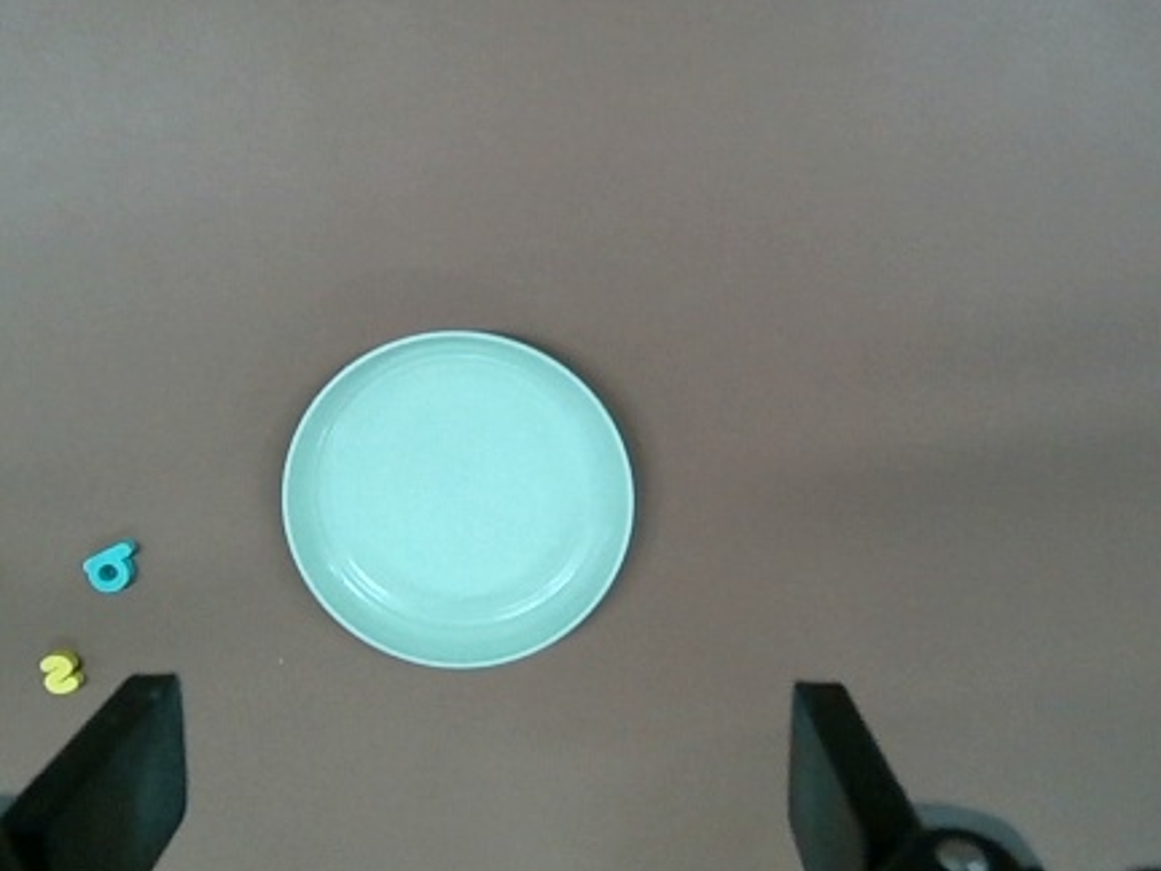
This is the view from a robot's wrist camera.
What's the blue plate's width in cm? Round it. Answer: 20
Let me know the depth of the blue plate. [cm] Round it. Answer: 61
